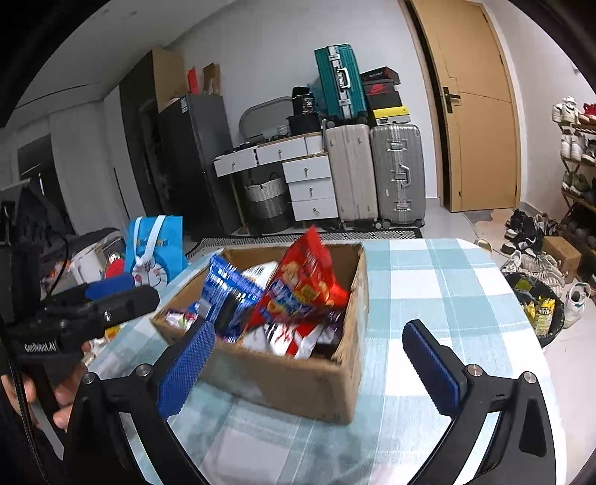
Distance of the blue packet at (227, 287) from the lens?

22.9 cm

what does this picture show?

An open box of packaged snacks on a checked tablecloth in a cluttered room, seen from a gripper's camera.

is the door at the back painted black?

No, it's a light brown wood colour.

So how far away from us is the cardboard box at (298, 384) in this picture?

15.3 cm

camera to the red biscuit bag at (301, 276) longer than camera to point (382, 289)? (yes/no)

No

Is point (324, 259) less than 40 cm away from where the picture was taken? (yes/no)

Yes

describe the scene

A gripper with blue-padded fingers is reaching over a table with a checked cloth, where an open cardboard box holds colourful snack packets. Behind it are suitcases, a white desk with drawers, a dark cabinet and a wooden door. Shoes are piled on a rack and on the floor at the right.

